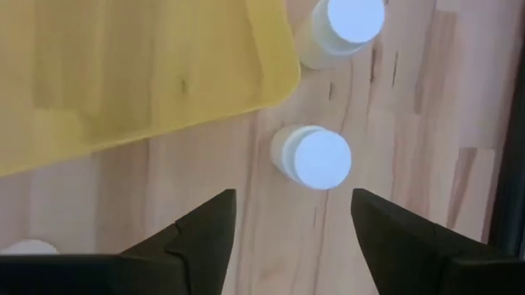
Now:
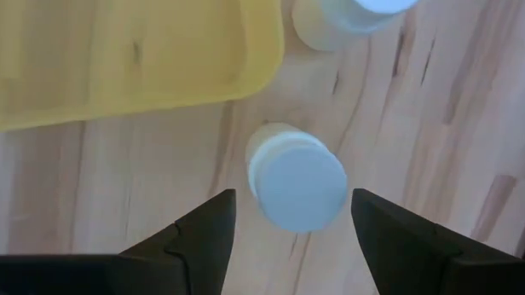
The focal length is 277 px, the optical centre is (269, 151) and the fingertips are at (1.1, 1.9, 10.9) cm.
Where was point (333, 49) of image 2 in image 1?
[325, 66]
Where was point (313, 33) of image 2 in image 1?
[310, 58]
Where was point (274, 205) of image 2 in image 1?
[307, 173]
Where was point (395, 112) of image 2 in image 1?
[377, 108]
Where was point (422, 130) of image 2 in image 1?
[398, 120]
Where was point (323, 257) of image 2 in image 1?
[339, 225]
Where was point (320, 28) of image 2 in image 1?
[317, 54]
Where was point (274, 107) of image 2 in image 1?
[287, 114]
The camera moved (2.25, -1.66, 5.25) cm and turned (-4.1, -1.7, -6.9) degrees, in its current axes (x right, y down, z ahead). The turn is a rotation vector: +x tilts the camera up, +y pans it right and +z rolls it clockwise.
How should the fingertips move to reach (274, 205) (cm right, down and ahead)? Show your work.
In image 1: (307, 173)
Lens distortion: small
Without the rotation = (307, 173) rotated by (4.1, 1.7, 6.9) degrees = (314, 158)
Disparity in y = 158 − 205 = -47 px
Pixels from centre = 158 − 151 = 7 px
Depth = (focal length × move down − pixels from centre × move ahead) ÷ disparity = (277 × (-1.66) − 7 × 5.25) ÷ (-47) = (-459.82 − 36.75) ÷ (-47) = -496.57 ÷ (-47) = 10.6 cm
Right of the camera = (x − centre x) × depth ÷ focal length = (274 − 269) × 10.6 ÷ 277 = 0.2 cm
Down from the camera = (y − centre y) × depth ÷ focal length = (205 − 151) × 10.6 ÷ 277 = 2.1 cm
Offset = (right, down, depth) − fingertips = (0.2, 2.1, 10.6) − (1.1, 1.9, 10.9) = (-0.9, 0.2, -0.3) cm
Between the fingers? yes
